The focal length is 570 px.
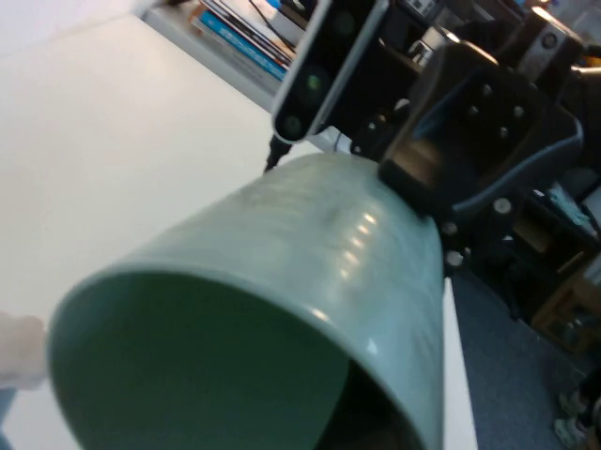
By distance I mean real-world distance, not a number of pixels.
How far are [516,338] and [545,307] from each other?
7.29 inches

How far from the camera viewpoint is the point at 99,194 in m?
0.554

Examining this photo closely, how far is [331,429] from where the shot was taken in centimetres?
7.7

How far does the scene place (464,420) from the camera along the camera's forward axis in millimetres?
633

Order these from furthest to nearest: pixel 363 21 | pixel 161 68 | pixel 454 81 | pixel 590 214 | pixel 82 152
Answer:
pixel 590 214 > pixel 161 68 > pixel 82 152 > pixel 363 21 > pixel 454 81

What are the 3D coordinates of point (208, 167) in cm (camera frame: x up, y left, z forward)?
(8.3, 11.3, 71.9)

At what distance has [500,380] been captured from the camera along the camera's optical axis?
6.841 feet

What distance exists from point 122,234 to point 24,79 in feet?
0.783

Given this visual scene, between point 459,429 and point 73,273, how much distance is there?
1.404 feet

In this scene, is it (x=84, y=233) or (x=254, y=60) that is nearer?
(x=84, y=233)

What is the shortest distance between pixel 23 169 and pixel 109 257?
118mm

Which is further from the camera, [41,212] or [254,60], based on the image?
[254,60]

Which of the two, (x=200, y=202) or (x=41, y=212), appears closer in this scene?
(x=41, y=212)

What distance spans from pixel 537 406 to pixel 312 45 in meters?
2.143

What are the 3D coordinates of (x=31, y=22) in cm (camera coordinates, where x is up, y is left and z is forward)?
(23.2, 29.3, 63.1)

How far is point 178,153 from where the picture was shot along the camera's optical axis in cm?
70.3

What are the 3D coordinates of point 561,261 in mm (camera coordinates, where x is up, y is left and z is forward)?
(-119, -1093, 2367)

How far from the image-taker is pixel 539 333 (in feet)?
8.456

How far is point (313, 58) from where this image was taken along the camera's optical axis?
0.897ft

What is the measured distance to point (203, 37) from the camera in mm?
917

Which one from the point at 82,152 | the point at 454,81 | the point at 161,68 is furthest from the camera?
the point at 161,68

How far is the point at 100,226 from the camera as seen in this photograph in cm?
52.1

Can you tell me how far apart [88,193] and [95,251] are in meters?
0.080
